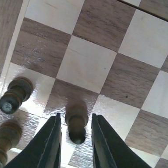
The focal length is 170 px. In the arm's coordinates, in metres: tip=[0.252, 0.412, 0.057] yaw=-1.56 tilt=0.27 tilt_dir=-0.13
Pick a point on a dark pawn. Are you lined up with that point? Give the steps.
Dark pawn: pixel (77, 121)
Spot straight below the gripper: (76, 124)
Offset right in the picture ≈ 0.001 m
Offset up in the picture ≈ -0.001 m
Picture right, in the arm's axes = (cos(yaw), sin(yaw)) = (cos(-1.56), sin(-1.56)) = (0.011, -1.000)
Picture up, in the arm's axes = (-sin(yaw), cos(yaw)) = (1.000, 0.011)
Move = offset right × picture right + offset up × picture up = 0.001 × (0.011, -1.000) + (-0.001) × (1.000, 0.011) = (-0.001, -0.001) m
Goal = tip + move = (0.252, 0.412) + (-0.001, -0.001) = (0.251, 0.411) m
Distance to move = √((-0.001)² + (-0.001)²) = 0.001 m
Lined up (within 0.02 m)? 0.001 < 0.02, so yes
